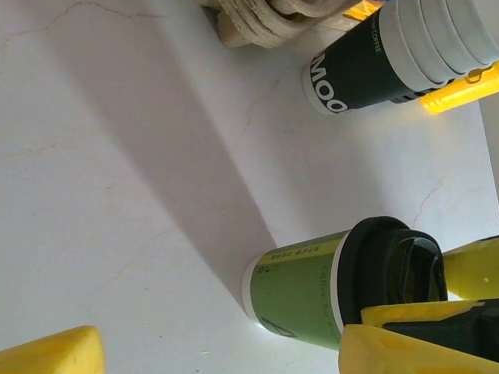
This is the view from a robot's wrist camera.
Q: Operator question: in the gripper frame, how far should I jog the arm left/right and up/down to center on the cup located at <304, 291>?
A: To center the cup located at <304, 291> on the tool axis, the gripper moves 5.2 centimetres right and 8.3 centimetres down.
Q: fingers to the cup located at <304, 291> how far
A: The distance from the fingertips to the cup located at <304, 291> is 15.8 centimetres.
